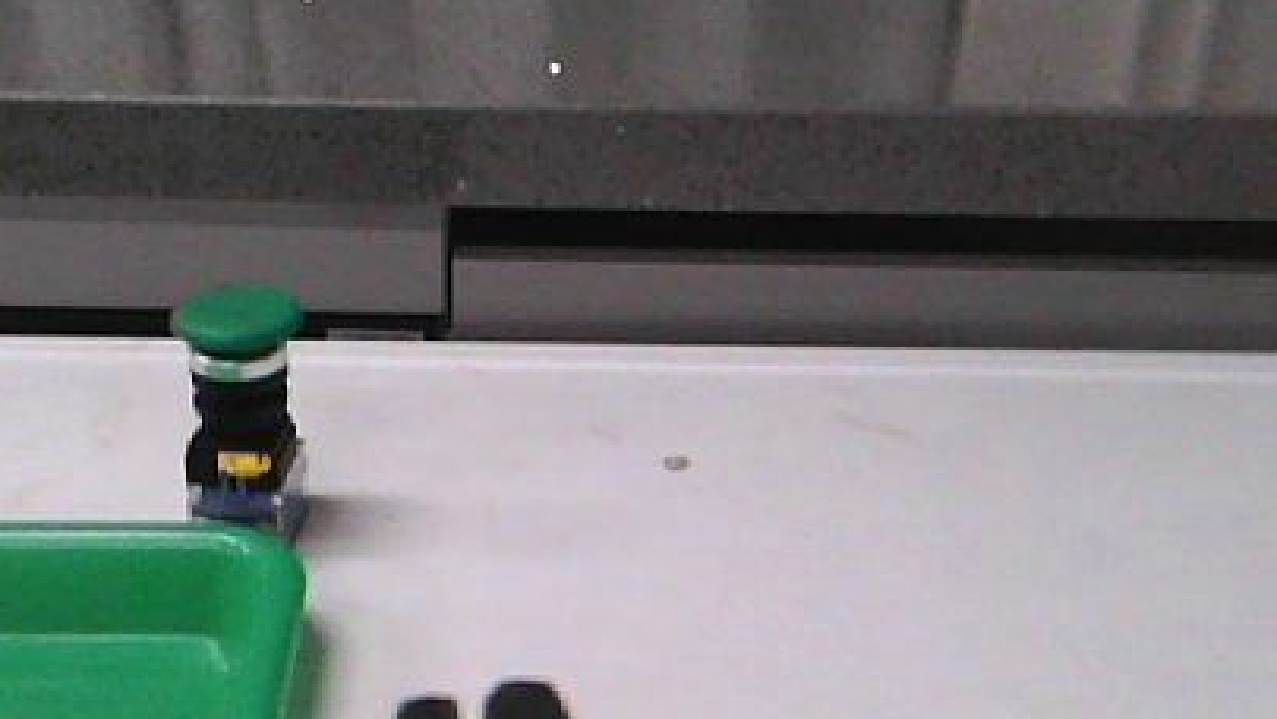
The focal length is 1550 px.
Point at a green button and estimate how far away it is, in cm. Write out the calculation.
Pixel: (234, 320)
Edges: (174, 320), (301, 320)
Size in the image = 301 − 174 = 127 px
Real size ≈ 3.6 cm
Depth = focal length × real size ÷ size in the image = 1550 × 3.6 ÷ 127 = 43.9 cm
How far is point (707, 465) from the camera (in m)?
0.53
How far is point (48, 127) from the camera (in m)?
0.57
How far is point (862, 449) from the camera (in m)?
0.53
